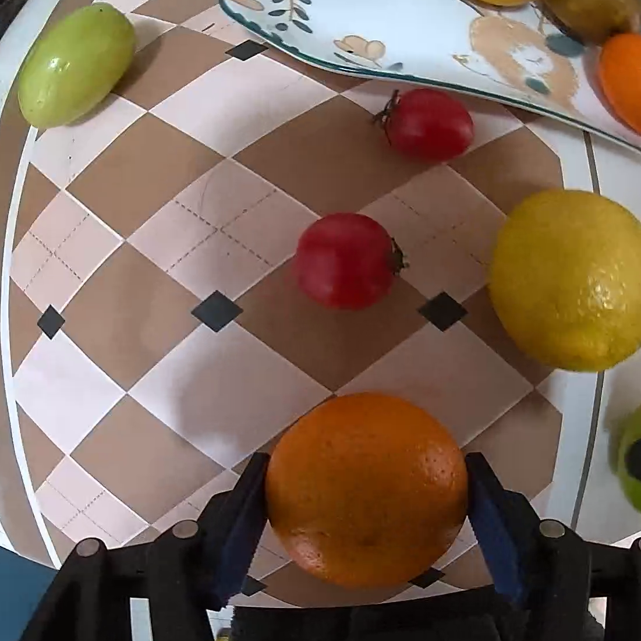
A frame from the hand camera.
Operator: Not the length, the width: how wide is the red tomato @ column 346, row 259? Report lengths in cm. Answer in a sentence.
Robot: For the red tomato @ column 346, row 259, the width is 3.1 centimetres.
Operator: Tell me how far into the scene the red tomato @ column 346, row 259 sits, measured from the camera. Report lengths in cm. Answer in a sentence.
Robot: The z-distance from the camera to the red tomato @ column 346, row 259 is 10.0 centimetres.
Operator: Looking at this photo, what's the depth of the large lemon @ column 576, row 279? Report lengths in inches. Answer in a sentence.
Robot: The estimated depth of the large lemon @ column 576, row 279 from the camera is 3.2 inches.
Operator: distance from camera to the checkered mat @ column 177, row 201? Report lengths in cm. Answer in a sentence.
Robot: Along the camera's viewing axis, the checkered mat @ column 177, row 201 is 11.2 centimetres out.
